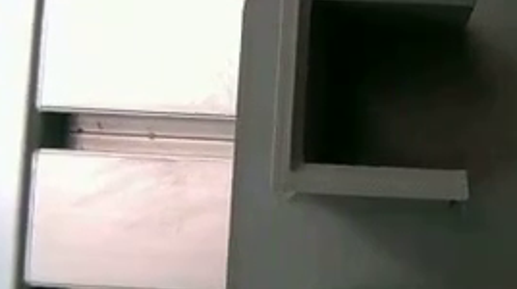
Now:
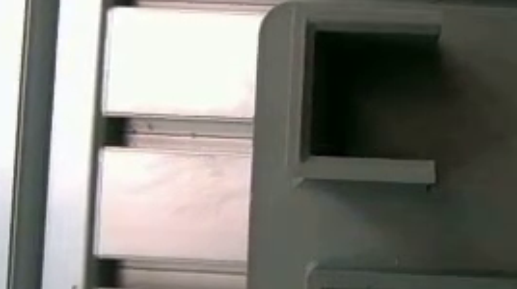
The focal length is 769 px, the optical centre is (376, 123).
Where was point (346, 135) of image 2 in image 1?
[349, 138]
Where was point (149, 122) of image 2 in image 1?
[98, 119]
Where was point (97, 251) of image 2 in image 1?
[29, 277]
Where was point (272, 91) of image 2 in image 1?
[258, 79]
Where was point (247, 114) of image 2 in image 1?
[221, 110]
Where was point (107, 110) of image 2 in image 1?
[44, 104]
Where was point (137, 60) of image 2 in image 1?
[84, 42]
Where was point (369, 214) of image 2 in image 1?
[369, 236]
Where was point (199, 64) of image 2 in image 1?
[160, 48]
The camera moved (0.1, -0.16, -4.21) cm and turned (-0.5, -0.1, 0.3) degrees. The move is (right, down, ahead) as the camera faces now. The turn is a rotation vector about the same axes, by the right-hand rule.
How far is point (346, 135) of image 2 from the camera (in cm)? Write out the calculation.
Same point in image 1: (349, 138)
Lens distortion: small
Without the rotation = (349, 138) rotated by (0.5, 0.1, -0.3) degrees = (350, 131)
Parallax in x = 350 - 346 = 4 px, too small to triangulate
Depth ~ 20.8 cm
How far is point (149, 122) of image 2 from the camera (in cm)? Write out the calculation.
Same point in image 1: (98, 119)
Lens distortion: small
Without the rotation = (98, 119) rotated by (0.5, 0.1, -0.3) degrees = (99, 114)
Parallax in x = 99 - 149 = -50 px
Pixels from centre = 99 - 376 = -277 px
Depth = (focal length * move right - pixels from centre * move ahead) / parallax = (769 * 0.1 - (-277) * (-4.21)) / (-50) = (76.9 - 1166.17) / (-50) = -1089.27 / (-50) = 21.8 cm
